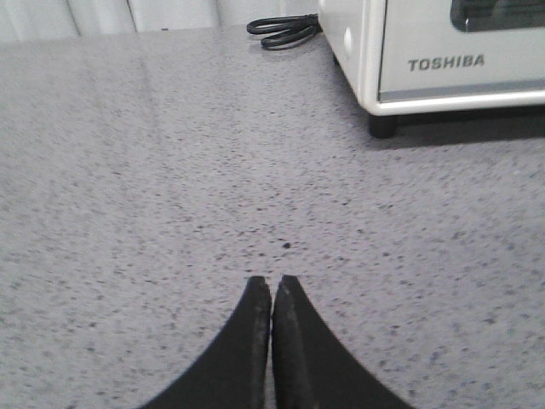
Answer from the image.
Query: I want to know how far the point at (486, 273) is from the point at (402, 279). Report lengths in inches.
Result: 1.3
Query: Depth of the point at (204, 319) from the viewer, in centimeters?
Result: 16.8
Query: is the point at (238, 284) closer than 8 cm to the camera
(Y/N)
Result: N.
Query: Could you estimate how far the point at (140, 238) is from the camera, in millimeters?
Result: 211
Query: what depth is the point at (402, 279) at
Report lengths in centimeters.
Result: 17.5
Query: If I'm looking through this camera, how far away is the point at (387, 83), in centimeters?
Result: 23.2
